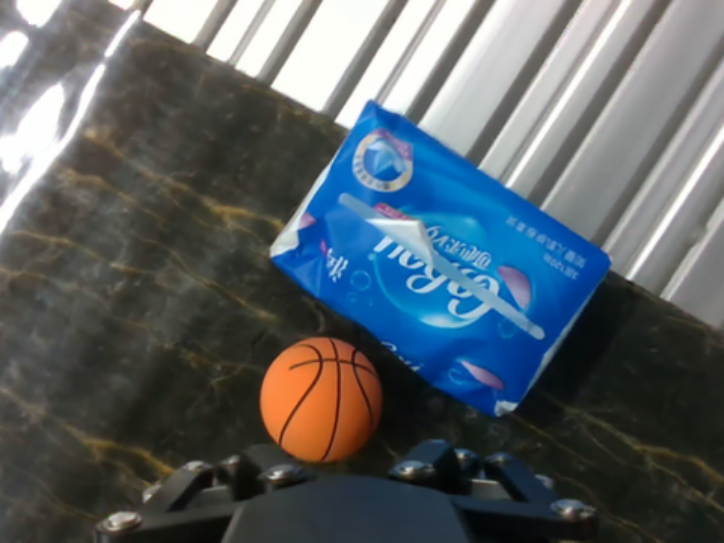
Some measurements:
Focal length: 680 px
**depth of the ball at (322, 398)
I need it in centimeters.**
31.3 centimeters.

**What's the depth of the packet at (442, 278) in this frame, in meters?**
0.310 meters.

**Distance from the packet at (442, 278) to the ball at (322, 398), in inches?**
3.1 inches.

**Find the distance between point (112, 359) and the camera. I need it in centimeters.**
37.6 centimeters.

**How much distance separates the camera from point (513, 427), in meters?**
0.365 meters.

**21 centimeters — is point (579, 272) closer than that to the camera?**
No.

